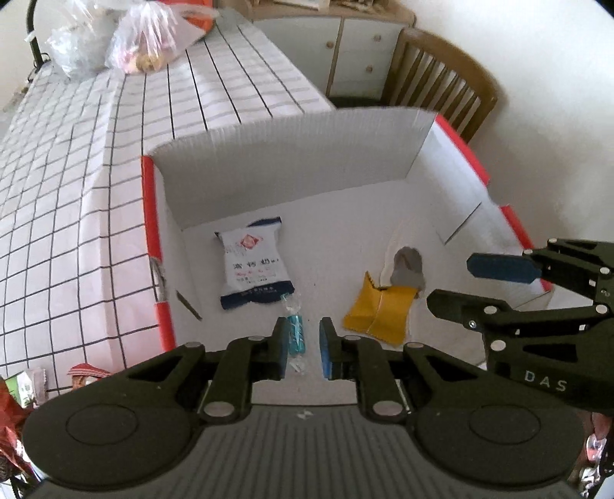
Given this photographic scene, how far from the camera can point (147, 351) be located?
0.706 ft

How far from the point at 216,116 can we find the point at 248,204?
17.7 centimetres

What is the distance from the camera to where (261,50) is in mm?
473

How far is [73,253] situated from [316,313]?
10.74 inches

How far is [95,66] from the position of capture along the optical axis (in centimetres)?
40.4

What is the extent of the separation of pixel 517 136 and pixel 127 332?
37.57 inches

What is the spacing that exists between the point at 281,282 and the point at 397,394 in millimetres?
185

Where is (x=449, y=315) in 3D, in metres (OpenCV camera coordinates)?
(0.082, 0.033, 0.145)

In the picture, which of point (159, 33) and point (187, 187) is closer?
point (187, 187)

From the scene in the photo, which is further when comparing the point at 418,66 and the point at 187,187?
the point at 418,66

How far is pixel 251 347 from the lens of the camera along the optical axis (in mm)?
92

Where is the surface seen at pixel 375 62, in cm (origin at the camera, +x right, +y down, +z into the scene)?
(25.0, -68.2, 82.4)

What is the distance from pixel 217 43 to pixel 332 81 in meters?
0.482

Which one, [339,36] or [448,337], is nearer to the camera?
[448,337]

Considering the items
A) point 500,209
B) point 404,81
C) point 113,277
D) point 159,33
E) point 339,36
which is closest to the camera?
point 500,209

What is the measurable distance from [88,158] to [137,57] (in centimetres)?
25.5

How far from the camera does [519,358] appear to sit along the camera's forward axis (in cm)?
8.3

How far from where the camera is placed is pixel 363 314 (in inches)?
9.18

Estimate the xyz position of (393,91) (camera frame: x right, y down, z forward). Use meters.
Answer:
(0.335, -0.624, 0.921)

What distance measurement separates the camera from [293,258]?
26.9cm

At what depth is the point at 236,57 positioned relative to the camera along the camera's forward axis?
0.452 meters

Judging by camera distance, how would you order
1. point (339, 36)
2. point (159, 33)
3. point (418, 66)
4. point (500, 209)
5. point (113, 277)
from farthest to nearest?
point (418, 66)
point (339, 36)
point (159, 33)
point (113, 277)
point (500, 209)

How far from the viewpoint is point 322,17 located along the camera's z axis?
613mm
